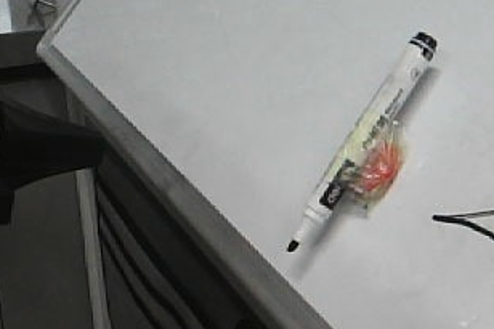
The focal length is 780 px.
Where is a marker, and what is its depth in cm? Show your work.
Position in the image: (398, 87)
Edges: (290, 250), (430, 35)
Size in pixels = sqrt((430 - 290)^2 + (250 - 35)^2) = 257 px
Actual size: about 14.0 cm
Depth = focal length * actual size / size in pixels = 780 * 14.0 / 257 = 42.5 cm
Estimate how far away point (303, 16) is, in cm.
55.1
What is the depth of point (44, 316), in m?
1.107
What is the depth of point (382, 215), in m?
0.416
